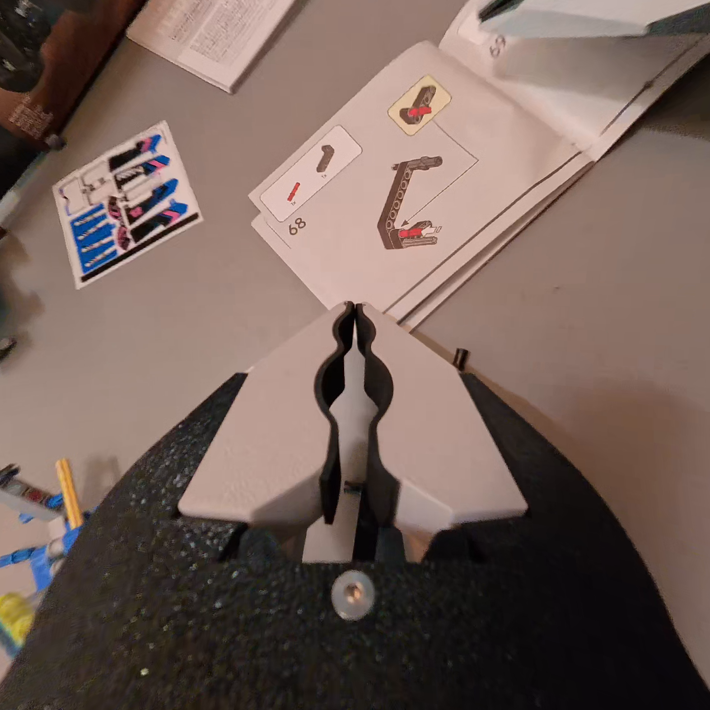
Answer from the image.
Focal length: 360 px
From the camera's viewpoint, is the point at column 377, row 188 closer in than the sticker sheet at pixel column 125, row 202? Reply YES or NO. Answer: YES
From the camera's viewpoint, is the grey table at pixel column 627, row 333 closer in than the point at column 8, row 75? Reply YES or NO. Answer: YES
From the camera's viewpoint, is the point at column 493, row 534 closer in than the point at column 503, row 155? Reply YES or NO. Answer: YES
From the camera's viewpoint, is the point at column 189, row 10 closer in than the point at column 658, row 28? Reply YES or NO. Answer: NO
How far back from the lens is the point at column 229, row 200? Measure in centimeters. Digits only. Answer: 20.2
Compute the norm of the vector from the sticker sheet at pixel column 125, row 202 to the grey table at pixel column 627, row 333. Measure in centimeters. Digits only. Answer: 27.1
